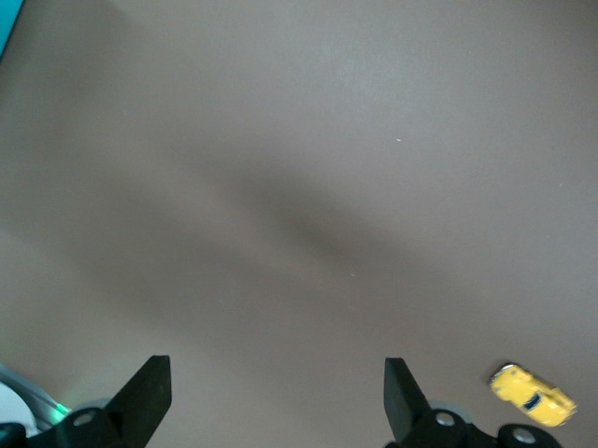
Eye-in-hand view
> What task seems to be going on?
Possibly picking up or moving a toy car
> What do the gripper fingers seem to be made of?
Black plastic, with metal screws
> Is the surface at (54, 290) located more distant from the camera compared to the small yellow car seen at (533, 395)? Return JSON.
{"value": true}
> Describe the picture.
A robot gripper's two dark fingers are seen over a plain grey surface, with a small yellow toy car at the lower right and parts of other objects at the left edges.
